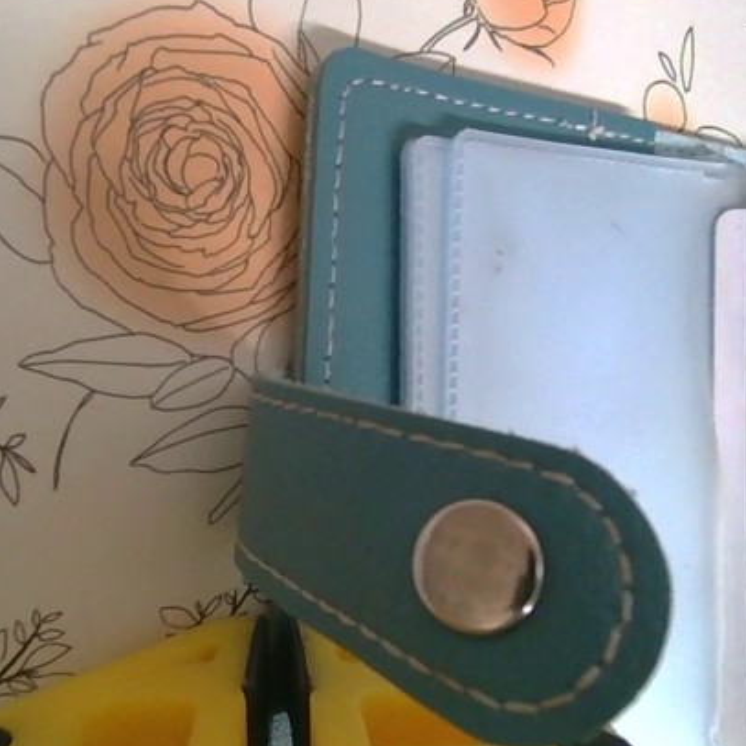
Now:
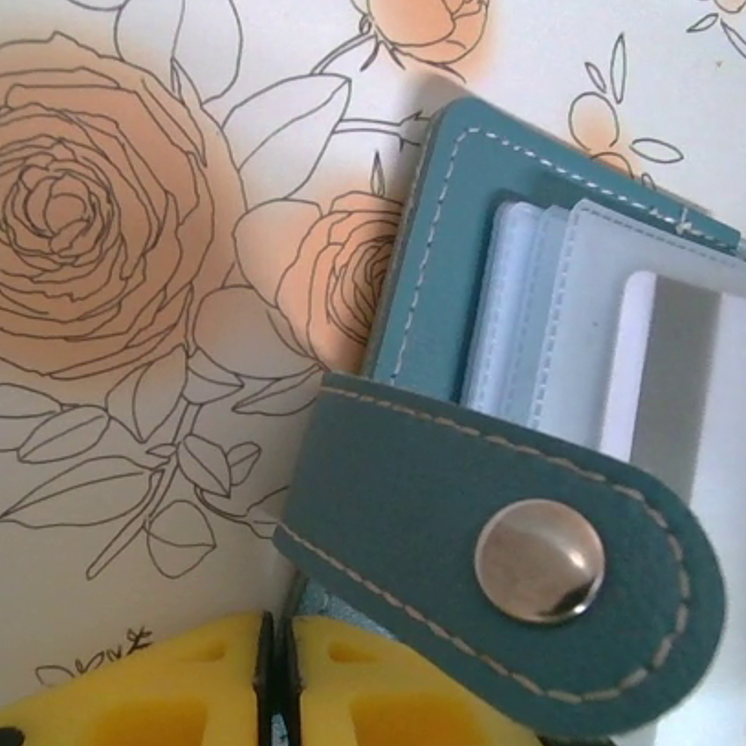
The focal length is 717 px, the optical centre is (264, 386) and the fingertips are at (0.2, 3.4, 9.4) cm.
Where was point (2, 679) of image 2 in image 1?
[128, 619]
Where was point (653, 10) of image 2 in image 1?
[719, 5]
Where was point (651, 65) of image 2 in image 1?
[716, 57]
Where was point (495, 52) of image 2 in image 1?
[581, 38]
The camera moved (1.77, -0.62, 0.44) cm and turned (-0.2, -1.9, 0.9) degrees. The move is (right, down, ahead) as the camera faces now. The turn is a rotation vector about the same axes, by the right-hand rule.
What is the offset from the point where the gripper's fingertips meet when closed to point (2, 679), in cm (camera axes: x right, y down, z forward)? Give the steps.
Match in image 1: (128, 619)
Lens distortion: small
With the camera's turn undone = (128, 619) rotated by (0.2, 1.9, -0.9) degrees = (156, 617)
Parallax in x = 156 - 2 = 154 px
Pixels from centre = 156 - 264 = -108 px
Depth = (focal length × move right - pixels from centre × move ahead) / parallax = (717 × 1.77 - (-108) × 0.44) / 154 = (1269.09 - (-47.52)) / 154 = 1316.61 / 154 = 8.5 cm
Right of the camera = (x - centre x) × depth / focal length = (2 - 264) × 8.5 / 717 = -3.1 cm
Down from the camera = (y - centre y) × depth / focal length = (679 - 386) × 8.5 / 717 = 3.5 cm
Offset = (right, down, depth) - fingertips = (-3.1, 3.5, 8.5) - (0.2, 3.4, 9.4) = (-3.3, 0.1, -0.9) cm
Would closing now pinch that exact spot? maybe
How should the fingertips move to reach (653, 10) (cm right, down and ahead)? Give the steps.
Match in image 1: (719, 5)
Lens distortion: small
With the camera's turn undone = (719, 5) rotated by (0.2, 1.9, -0.9) degrees = (748, -14)
Parallax in x = 748 - 653 = 95 px
Pixels from centre = 748 - 264 = 484 px
Depth = (focal length × move right - pixels from centre × move ahead) / parallax = (717 × 1.77 - 484 × 0.44) / 95 = (1269.09 - 212.96) / 95 = 1056.13 / 95 = 11.1 cm
Right of the camera ≈ 6.1 cm
Down from the camera ≈ -5.9 cm
Offset = (right, down, depth) - fingertips = (6.1, -5.9, 11.1) - (0.2, 3.4, 9.4) = (5.9, -9.3, 1.7) cm
Would closing now pinch that exact spot? no
